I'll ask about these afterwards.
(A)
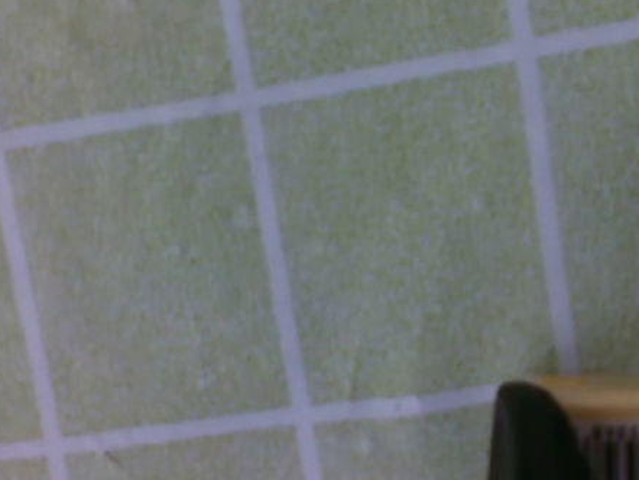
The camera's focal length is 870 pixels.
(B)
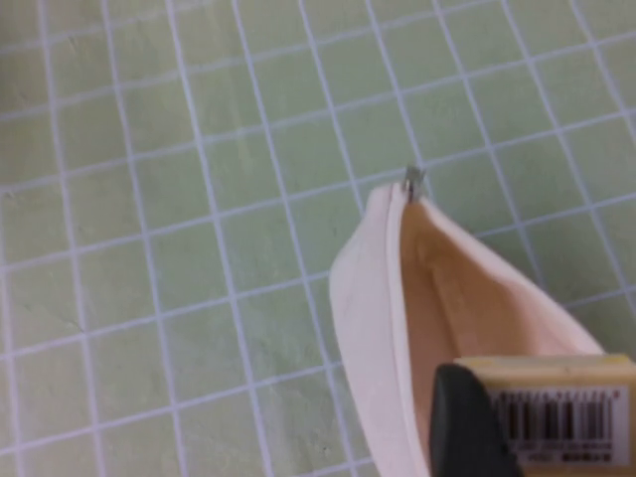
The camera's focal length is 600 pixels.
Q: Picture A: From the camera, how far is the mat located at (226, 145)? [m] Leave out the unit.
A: 0.144
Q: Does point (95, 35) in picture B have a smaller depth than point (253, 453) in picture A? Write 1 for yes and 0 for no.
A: 0
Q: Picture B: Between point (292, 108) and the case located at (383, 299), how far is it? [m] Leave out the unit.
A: 0.194
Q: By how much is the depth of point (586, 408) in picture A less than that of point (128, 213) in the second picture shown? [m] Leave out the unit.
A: 0.230
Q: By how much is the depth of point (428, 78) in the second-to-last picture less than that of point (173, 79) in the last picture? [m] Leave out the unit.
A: 0.241
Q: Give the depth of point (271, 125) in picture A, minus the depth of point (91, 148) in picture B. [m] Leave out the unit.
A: -0.224
